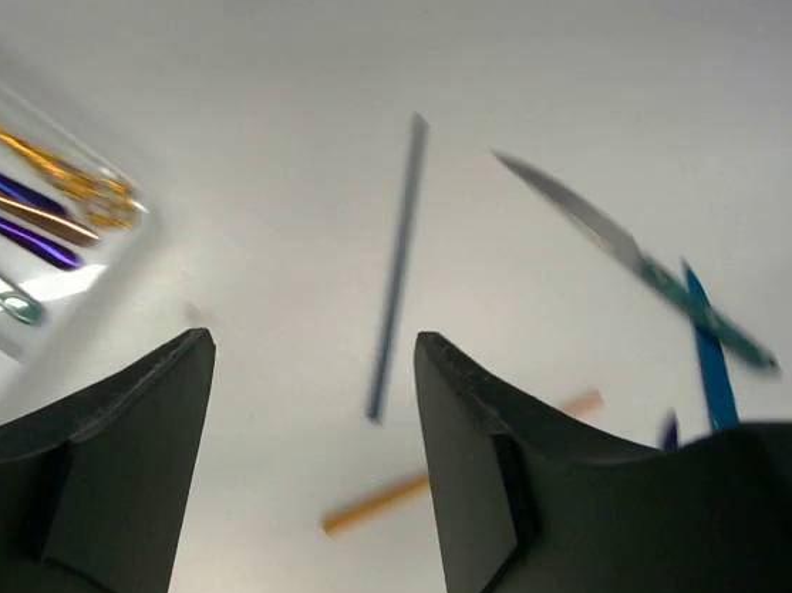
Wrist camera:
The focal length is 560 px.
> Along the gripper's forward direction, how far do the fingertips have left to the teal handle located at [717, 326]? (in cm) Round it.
~13 centimetres
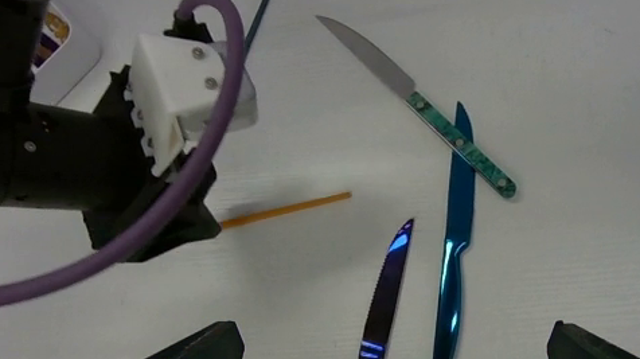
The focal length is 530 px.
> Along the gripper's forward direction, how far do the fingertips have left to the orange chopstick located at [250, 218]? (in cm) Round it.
~23 centimetres
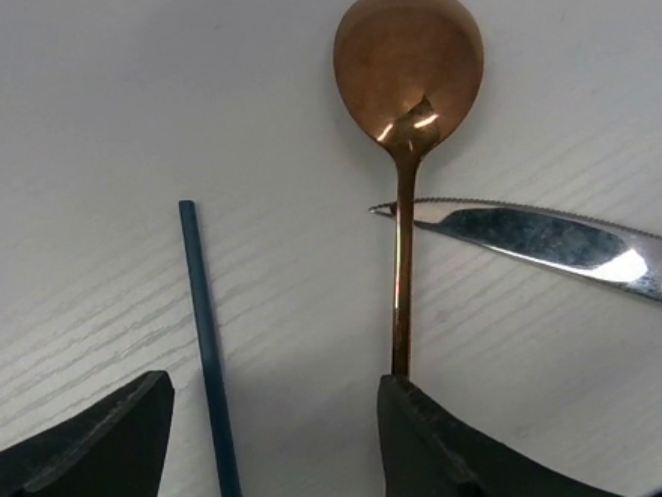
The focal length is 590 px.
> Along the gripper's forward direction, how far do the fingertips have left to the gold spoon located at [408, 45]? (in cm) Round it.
~7 centimetres
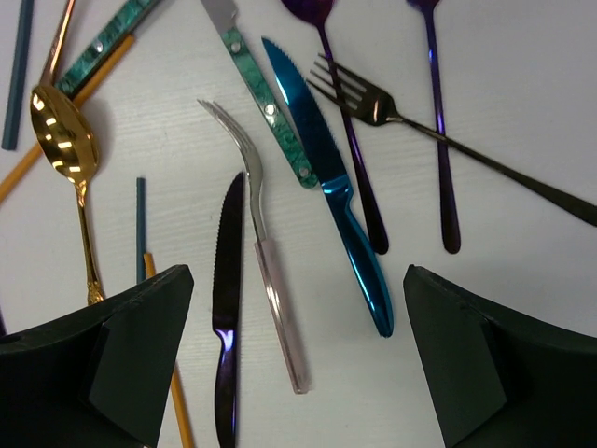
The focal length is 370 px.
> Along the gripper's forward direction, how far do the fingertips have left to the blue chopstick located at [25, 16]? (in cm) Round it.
~19 centimetres
